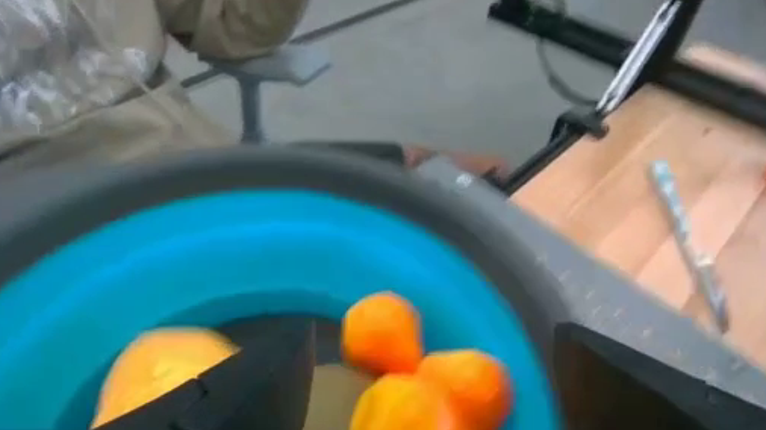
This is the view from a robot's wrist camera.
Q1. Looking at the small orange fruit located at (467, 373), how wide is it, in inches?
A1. 0.8

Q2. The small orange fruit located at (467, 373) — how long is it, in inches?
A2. 1.1

